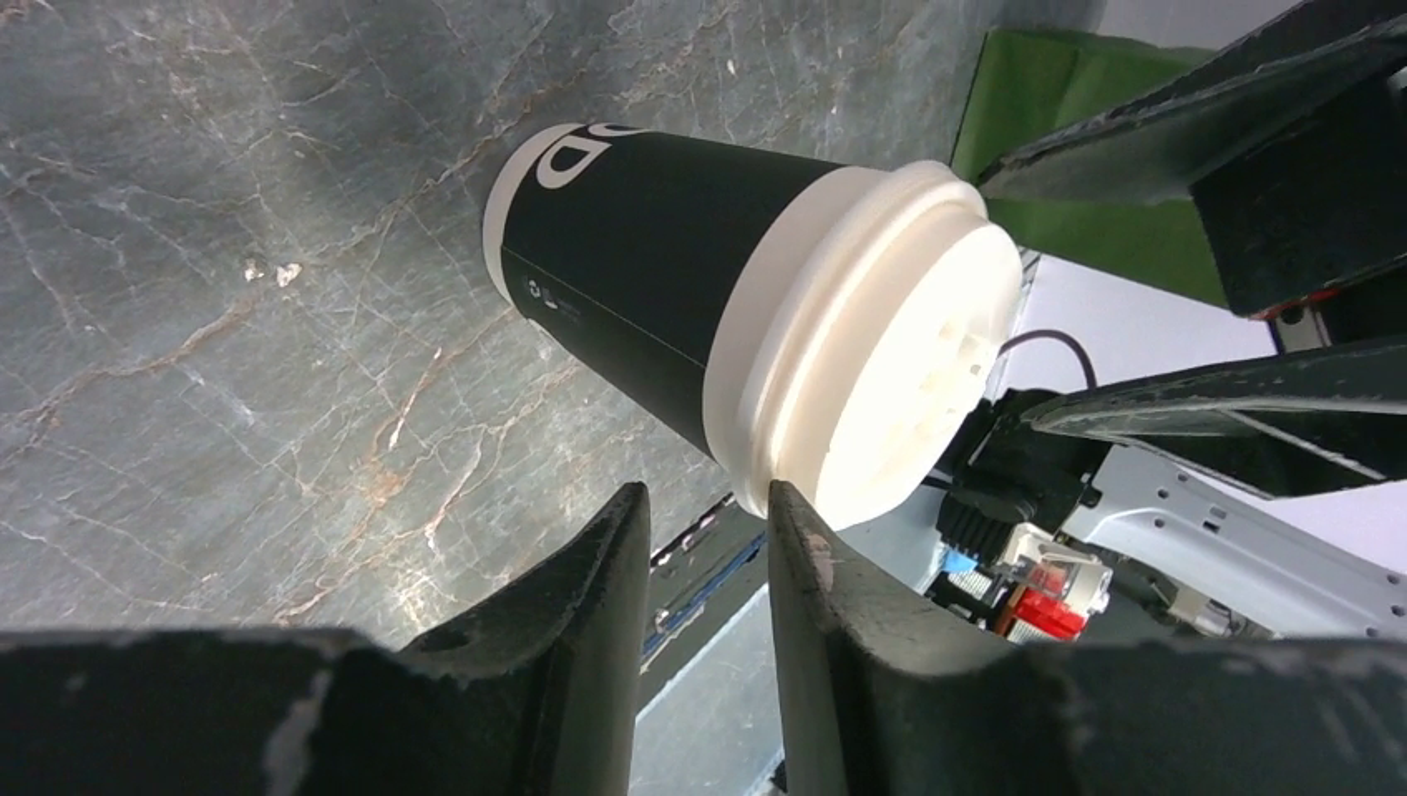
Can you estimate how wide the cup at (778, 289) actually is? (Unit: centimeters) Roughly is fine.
7
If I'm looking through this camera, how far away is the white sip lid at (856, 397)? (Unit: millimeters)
135
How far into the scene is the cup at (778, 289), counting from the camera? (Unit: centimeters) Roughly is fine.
14
